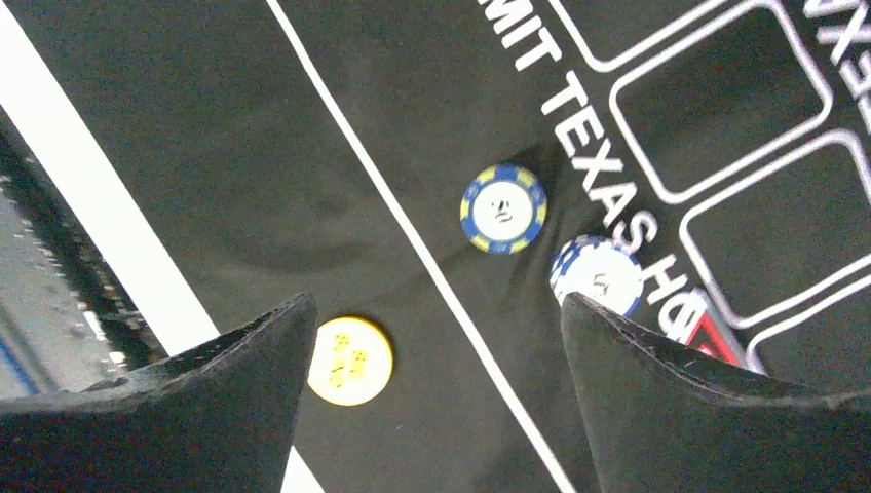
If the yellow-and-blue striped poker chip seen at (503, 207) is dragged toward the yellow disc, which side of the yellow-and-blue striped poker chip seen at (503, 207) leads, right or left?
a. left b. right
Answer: a
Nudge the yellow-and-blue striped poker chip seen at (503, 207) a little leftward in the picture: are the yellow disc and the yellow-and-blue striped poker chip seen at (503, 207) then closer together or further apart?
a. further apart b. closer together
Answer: b
